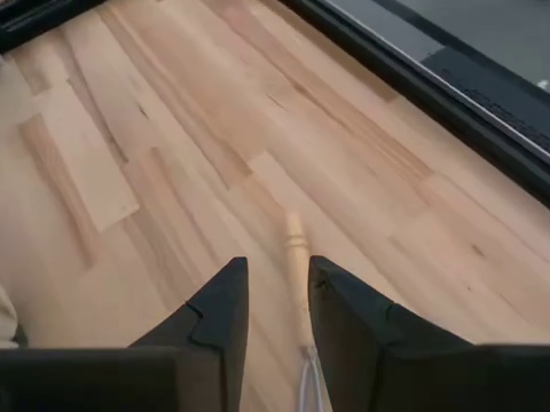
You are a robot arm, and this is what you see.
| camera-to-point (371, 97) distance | 35.2 centimetres. |
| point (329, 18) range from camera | 38.6 centimetres. |
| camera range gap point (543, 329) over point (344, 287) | 16.8 centimetres. |
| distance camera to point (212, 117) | 35.5 centimetres. |
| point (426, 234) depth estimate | 28.7 centimetres. |
